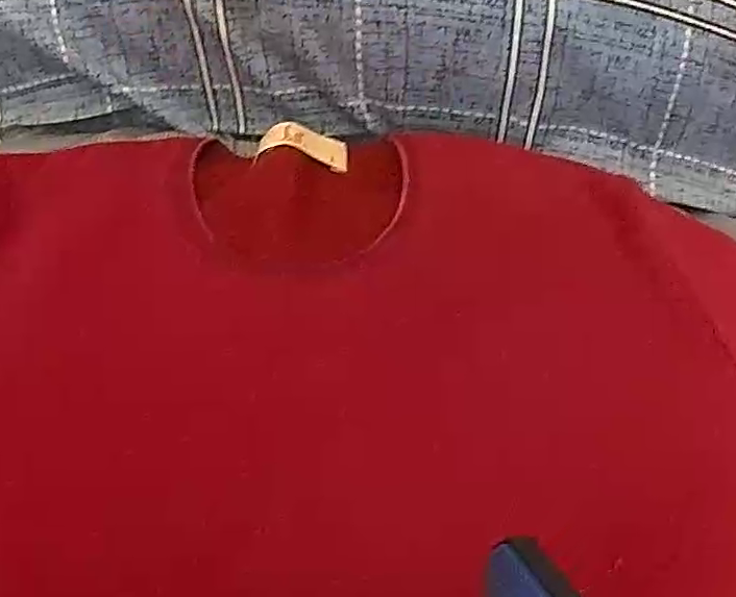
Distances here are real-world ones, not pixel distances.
(1) Give an estimate of the distance between pixel x=541, y=467 and pixel x=438, y=463.
Solution: The 3D distance between pixel x=541, y=467 and pixel x=438, y=463 comes to 3.0 cm.
(2) Not the pixel distance, the real one: how far is pixel x=127, y=381 from pixel x=231, y=422?
Solution: The Euclidean distance from pixel x=127, y=381 to pixel x=231, y=422 measures 3.7 cm.
(3) Where along the depth axis is pixel x=50, y=400, counting from the camera?
Solution: From where the picture was taken, pixel x=50, y=400 is about 17.9 cm away.
(4) Of pixel x=541, y=467 and pixel x=409, y=61, which sits deeper in the scene?
Solution: Of the two, pixel x=541, y=467 and pixel x=409, y=61, the farther is pixel x=409, y=61.
(5) How far is pixel x=50, y=400 located from pixel x=409, y=61?
Solution: The real-world distance between pixel x=50, y=400 and pixel x=409, y=61 is approximately 21.3 cm.
(6) Tell me how far into the scene pixel x=438, y=463 sits, measured from the camera.
Solution: The z-distance from the camera to pixel x=438, y=463 is 17.1 cm.
(7) Let me know the depth of pixel x=127, y=381.
Solution: The range from the camera to pixel x=127, y=381 is 18.6 cm.
(8) What depth would a depth sensor at the camera report for pixel x=231, y=422?
Solution: The depth of pixel x=231, y=422 is 17.8 cm.
